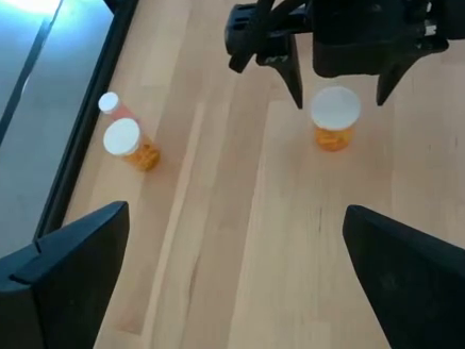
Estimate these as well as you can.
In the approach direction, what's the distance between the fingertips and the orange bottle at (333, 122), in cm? 22
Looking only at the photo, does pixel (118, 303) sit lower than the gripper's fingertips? yes
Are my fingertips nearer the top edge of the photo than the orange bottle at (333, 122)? no
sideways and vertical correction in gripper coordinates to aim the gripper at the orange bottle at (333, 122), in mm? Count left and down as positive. [-110, 22]
